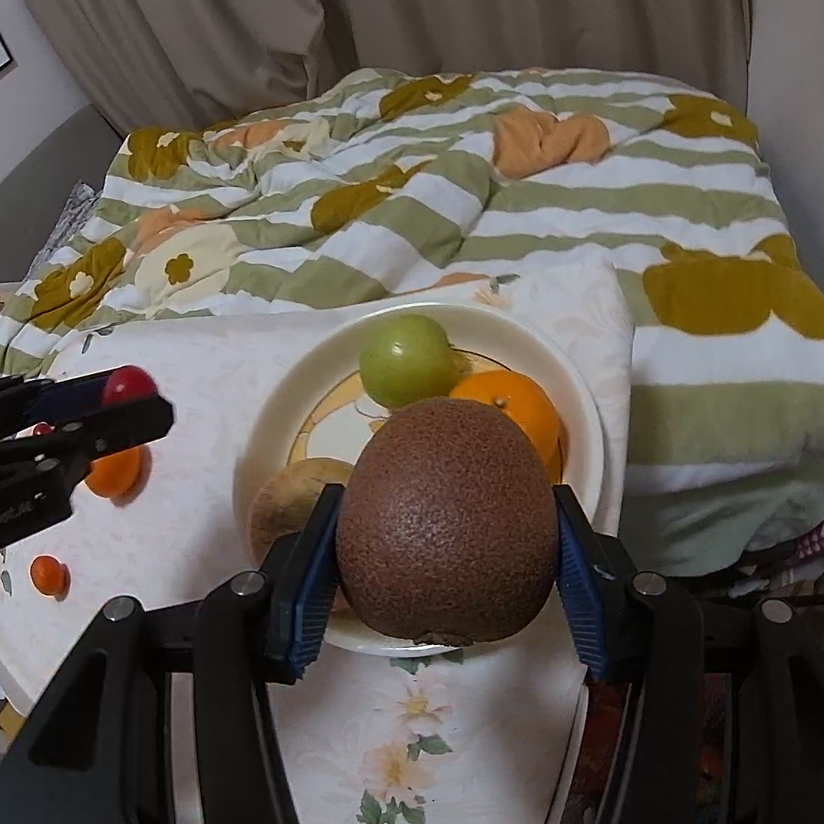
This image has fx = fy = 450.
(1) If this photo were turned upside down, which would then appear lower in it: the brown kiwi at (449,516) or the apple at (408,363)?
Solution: the apple
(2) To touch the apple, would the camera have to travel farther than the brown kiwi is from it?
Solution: yes
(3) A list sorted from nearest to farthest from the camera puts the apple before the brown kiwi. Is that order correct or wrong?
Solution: wrong
